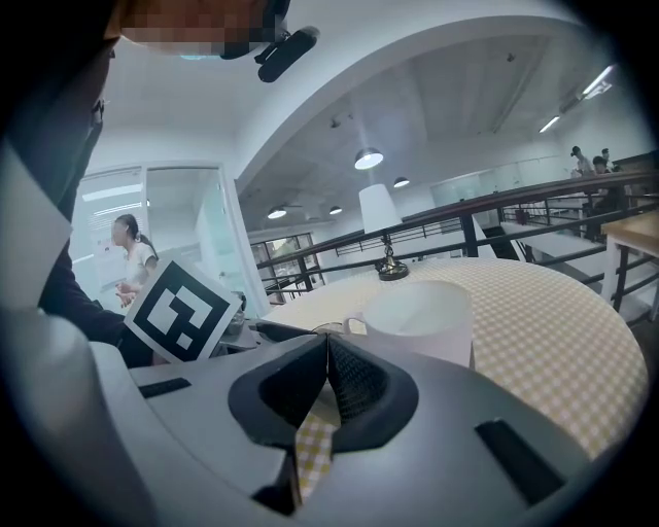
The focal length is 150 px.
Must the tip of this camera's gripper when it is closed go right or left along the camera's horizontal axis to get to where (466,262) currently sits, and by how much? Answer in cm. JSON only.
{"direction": "right", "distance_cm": 53.6}

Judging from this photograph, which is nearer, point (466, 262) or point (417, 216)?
point (466, 262)

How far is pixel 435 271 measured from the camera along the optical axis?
20.84 inches

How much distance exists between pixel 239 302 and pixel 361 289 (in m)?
0.538

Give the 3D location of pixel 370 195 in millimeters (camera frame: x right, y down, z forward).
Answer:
(153, -251, 559)

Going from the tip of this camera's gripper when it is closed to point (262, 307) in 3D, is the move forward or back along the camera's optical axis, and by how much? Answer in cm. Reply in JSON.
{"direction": "forward", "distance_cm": 167.7}

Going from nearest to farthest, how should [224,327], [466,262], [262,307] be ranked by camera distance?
[224,327] → [466,262] → [262,307]

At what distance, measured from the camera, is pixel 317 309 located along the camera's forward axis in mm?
533

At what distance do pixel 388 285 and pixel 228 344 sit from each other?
54.6cm

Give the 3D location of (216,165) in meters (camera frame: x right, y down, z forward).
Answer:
(-1.403, -1.181, 1.492)

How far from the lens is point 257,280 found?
178.2 centimetres

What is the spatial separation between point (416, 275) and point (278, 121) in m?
1.640

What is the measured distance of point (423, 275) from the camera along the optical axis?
533mm

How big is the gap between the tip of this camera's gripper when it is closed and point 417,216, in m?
0.905

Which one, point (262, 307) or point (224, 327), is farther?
point (262, 307)

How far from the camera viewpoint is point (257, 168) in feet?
5.306

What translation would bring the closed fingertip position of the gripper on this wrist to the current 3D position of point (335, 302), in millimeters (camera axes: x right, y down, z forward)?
(25, 99, 447)

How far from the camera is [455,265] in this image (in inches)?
20.07

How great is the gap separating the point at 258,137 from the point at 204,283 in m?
1.914

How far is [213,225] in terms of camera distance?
1.618 metres

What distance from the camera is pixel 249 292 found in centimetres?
170.1

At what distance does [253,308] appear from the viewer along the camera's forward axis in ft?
5.733

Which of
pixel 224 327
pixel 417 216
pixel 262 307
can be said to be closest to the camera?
pixel 224 327

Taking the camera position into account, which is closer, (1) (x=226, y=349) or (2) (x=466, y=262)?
(1) (x=226, y=349)

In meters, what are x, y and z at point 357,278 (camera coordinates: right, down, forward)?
(0.138, 0.090, 0.764)

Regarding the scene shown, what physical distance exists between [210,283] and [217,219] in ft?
6.866

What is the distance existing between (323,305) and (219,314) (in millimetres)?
490
